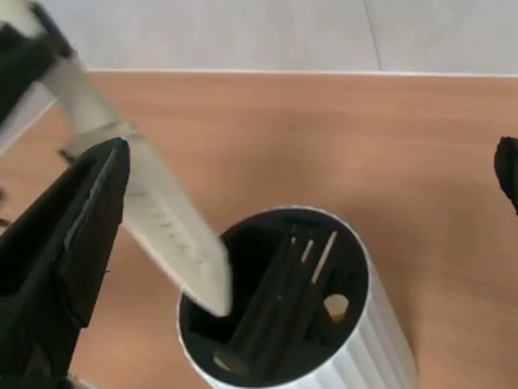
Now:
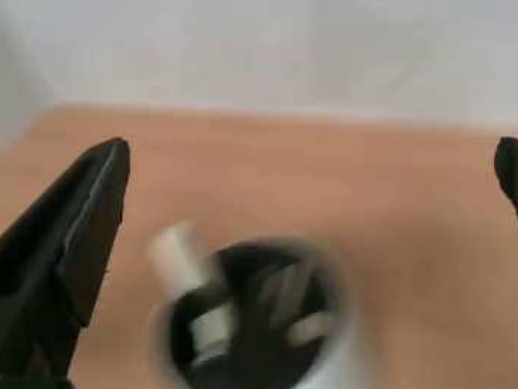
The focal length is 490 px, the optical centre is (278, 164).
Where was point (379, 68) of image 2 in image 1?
[412, 21]
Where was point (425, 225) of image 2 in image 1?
[462, 187]
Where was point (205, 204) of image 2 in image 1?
[234, 169]
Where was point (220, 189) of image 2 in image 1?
[249, 154]
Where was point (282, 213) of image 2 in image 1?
[311, 177]
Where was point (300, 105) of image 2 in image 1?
[329, 65]
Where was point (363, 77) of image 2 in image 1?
[394, 31]
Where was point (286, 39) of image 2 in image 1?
out of view
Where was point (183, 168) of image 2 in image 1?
[211, 133]
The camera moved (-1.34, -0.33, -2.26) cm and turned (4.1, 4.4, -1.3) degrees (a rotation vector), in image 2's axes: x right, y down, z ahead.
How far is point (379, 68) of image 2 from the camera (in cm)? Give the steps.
In image 1: (412, 21)
Lens distortion: small
With the camera's turn undone = (412, 21) rotated by (-4.1, -4.4, 1.3) degrees = (373, 63)
Parallax in x = 373 - 379 = -6 px, too small to triangulate
Depth by eye ≈ 71.8 cm
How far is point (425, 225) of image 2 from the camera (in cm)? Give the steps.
In image 1: (462, 187)
Lens distortion: small
With the camera's turn undone = (462, 187) rotated by (-4.1, -4.4, 1.3) degrees = (420, 225)
Parallax in x = 420 - 425 = -5 px, too small to triangulate
Depth by eye ≈ 63.2 cm
